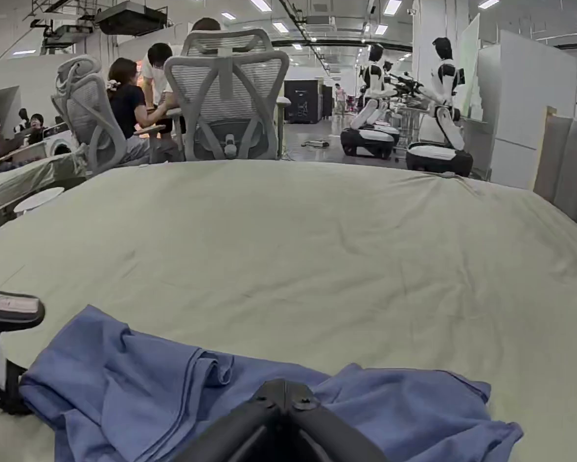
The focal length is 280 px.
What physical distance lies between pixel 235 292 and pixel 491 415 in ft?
1.08

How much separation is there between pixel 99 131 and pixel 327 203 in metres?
1.45

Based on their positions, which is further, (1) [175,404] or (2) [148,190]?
(2) [148,190]

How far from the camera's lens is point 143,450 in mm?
133

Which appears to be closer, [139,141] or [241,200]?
[241,200]

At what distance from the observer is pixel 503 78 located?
79.19 inches

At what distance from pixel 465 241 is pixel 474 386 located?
37.3cm

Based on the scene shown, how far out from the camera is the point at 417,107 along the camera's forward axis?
3070mm

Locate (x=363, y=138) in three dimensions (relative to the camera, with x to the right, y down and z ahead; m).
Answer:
(0.969, -1.212, 3.433)

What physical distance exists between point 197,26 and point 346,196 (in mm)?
1373

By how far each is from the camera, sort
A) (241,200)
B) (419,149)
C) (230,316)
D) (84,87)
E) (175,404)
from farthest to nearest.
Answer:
(419,149) > (84,87) > (241,200) > (230,316) > (175,404)

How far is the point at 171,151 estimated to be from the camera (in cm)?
173.1

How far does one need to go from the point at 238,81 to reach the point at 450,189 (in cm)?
88.3

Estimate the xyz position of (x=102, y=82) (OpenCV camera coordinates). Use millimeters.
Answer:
(-980, -817, 1146)

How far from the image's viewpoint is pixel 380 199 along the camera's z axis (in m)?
0.67

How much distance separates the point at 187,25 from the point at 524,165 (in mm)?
7002

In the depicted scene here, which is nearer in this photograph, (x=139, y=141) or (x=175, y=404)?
(x=175, y=404)

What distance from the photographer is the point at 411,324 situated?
29.4cm

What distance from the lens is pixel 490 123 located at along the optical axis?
7.945 feet

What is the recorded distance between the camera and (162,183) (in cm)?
87.1

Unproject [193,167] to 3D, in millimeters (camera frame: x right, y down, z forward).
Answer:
(-375, -255, 1047)

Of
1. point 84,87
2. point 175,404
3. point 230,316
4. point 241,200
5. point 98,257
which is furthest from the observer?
point 84,87

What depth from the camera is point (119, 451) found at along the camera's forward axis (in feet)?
0.42
